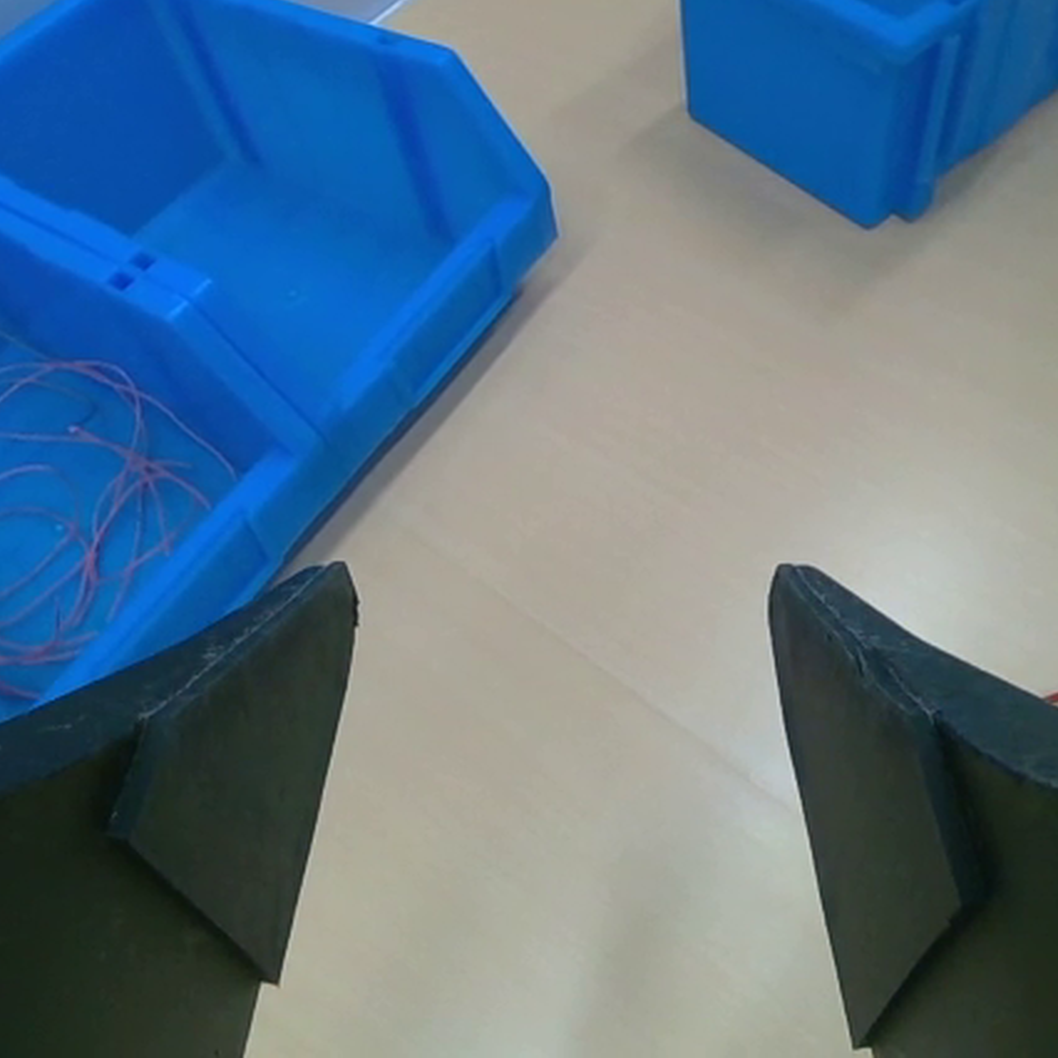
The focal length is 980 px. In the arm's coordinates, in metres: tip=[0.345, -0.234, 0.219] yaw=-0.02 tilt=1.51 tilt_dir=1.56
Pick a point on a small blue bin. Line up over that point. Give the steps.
Small blue bin: at (301, 170)
Going straight down, the gripper lands at: (665, 890)
Gap right in the picture ≈ -0.174 m
Gap up in the picture ≈ 0.353 m
Picture right, in the arm's axes = (cos(yaw), sin(yaw)) = (cos(-0.02), sin(-0.02)) = (1.000, -0.020)
Picture up, in the arm's axes = (-sin(yaw), cos(yaw)) = (0.020, 1.000)
Move = gap right * picture right + gap up * picture up = -0.174 * (1.000, -0.020) + 0.353 * (0.020, 1.000) = (-0.167, 0.356) m
Goal = tip + move = (0.345, -0.234) + (-0.167, 0.356) = (0.178, 0.122) m
Distance to move = sqrt((-0.167)^2 + 0.356^2) = 0.393 m
Lined up to begin with (within 0.02 m)? 0.393 >= 0.02, so no
